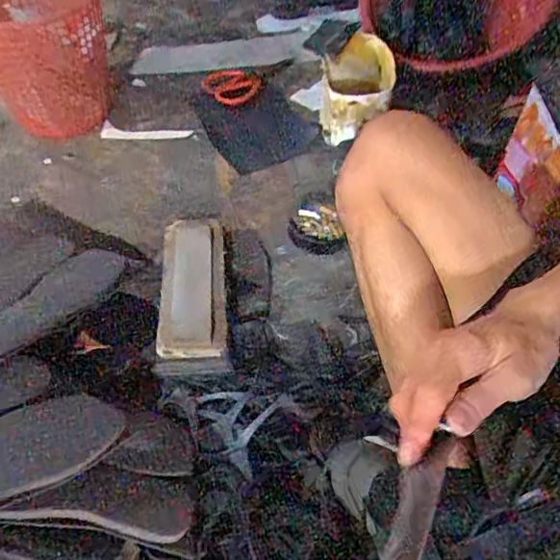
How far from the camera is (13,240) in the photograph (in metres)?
0.772

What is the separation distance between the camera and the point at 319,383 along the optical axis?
2.266ft

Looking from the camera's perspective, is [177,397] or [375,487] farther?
[177,397]

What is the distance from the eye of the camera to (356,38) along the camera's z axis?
0.955m

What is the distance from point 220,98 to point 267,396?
60.0 cm

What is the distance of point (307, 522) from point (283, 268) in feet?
1.180

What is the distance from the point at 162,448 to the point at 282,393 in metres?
0.155

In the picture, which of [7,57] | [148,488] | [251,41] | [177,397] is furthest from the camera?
[251,41]

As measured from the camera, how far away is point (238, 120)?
0.967m

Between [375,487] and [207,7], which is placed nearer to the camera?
[375,487]

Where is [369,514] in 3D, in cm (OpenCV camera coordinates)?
(9.0, 23.8, 56.3)

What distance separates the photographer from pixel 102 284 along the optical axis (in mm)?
748

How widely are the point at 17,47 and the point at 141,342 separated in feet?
1.775

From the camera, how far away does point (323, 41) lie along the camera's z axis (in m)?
0.994

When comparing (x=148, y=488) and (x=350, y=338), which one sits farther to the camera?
(x=350, y=338)

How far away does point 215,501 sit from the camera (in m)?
0.575

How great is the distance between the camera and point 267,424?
0.644 m

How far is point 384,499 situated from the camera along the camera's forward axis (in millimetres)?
572

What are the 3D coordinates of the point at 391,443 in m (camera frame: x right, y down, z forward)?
(0.125, 0.184, 0.624)

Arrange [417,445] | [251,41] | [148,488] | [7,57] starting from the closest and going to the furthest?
[417,445]
[148,488]
[7,57]
[251,41]

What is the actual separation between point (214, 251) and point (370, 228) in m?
0.308

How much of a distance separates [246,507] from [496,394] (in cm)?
32.5

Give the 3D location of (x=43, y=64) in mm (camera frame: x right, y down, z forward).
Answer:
(-398, -362, 934)
